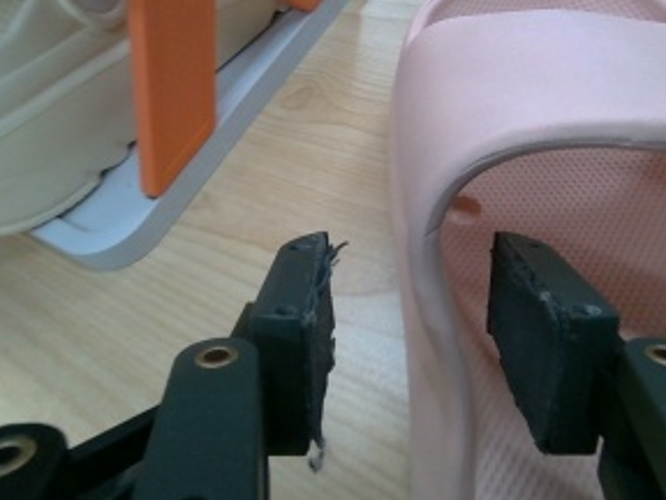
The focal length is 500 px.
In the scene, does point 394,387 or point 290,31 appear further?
point 290,31

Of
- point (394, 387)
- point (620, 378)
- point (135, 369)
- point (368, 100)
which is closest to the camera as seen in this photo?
point (620, 378)

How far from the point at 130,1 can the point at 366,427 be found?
0.14 meters

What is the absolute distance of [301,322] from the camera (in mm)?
74

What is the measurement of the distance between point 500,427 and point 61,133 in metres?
0.17

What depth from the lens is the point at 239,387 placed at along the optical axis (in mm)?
66

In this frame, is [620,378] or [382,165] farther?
[382,165]

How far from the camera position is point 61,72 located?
0.17m

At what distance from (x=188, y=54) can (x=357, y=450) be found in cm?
13.9

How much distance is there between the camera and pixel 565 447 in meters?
0.07

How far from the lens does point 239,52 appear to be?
0.22 metres

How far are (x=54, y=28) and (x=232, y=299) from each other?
105 millimetres

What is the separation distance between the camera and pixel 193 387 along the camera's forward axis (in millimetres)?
67

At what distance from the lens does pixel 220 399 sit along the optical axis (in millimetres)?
64

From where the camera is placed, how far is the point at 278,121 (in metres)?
0.21

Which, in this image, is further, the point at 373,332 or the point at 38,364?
the point at 38,364

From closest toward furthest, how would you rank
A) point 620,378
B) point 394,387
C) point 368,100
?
point 620,378 → point 394,387 → point 368,100

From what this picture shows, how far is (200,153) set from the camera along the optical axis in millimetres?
196

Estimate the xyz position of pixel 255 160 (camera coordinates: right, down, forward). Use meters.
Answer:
(-0.030, -0.035, 0.202)

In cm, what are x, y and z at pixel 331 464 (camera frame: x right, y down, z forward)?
(0.0, 5.9, 13.8)

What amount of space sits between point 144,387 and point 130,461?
0.10m

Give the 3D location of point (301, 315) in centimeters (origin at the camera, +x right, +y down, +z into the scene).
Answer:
(-0.4, 1.0, 7.5)

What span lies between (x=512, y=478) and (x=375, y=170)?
115mm
